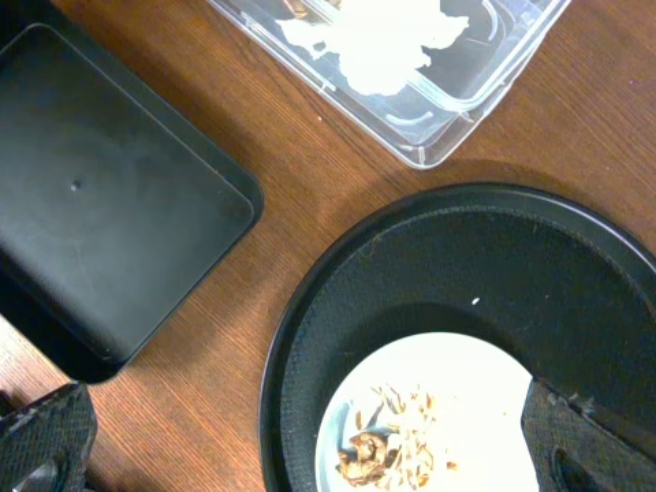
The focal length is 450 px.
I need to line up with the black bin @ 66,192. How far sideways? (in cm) 19.5 to the left
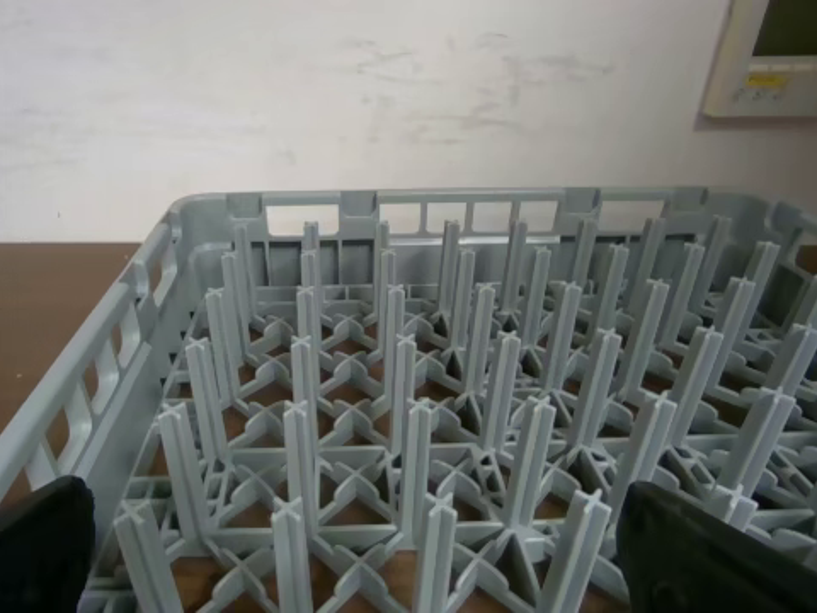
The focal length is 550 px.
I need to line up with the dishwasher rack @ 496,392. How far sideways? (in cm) 7.8 to the right
